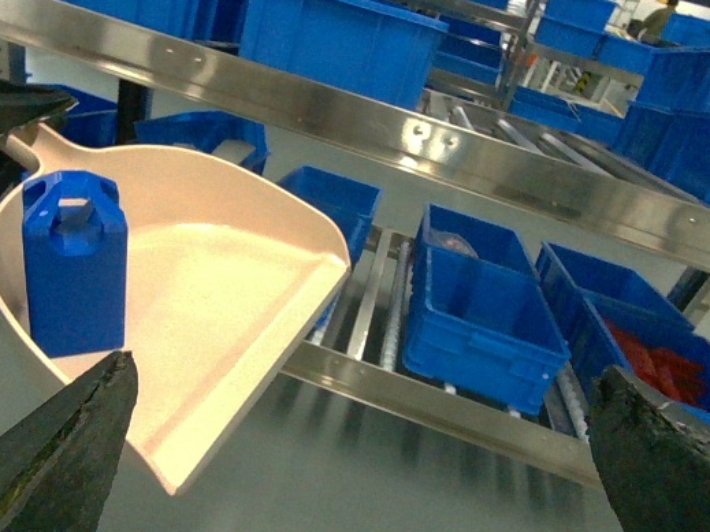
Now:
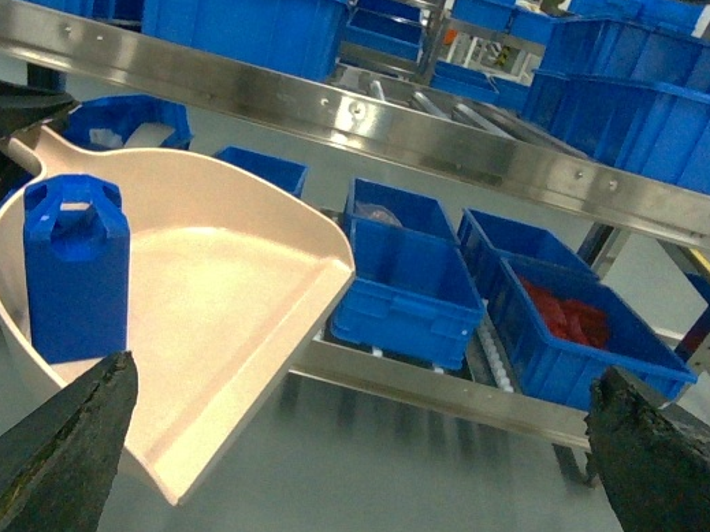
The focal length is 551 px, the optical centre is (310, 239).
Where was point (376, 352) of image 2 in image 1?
[449, 388]
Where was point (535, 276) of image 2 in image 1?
[621, 320]
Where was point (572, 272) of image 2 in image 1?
[661, 318]
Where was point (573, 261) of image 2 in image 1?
[663, 306]
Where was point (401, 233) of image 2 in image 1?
[477, 264]
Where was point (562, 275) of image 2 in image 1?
[652, 321]
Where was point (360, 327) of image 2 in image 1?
[434, 362]
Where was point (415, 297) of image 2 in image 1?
[494, 335]
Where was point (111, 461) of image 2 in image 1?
on the gripper
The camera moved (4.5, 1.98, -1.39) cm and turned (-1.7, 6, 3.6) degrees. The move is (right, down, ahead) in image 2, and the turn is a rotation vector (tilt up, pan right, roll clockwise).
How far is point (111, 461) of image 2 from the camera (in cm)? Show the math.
In image 1: it moves with the camera, so can't triangulate
Estimated depth ≈ 9.2 cm
